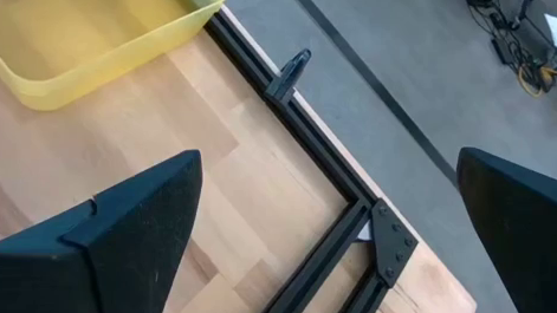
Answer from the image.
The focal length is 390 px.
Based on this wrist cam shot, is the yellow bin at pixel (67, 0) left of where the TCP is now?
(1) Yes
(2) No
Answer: (1)
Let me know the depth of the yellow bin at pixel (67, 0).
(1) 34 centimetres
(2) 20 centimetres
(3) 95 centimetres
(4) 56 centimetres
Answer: (1)
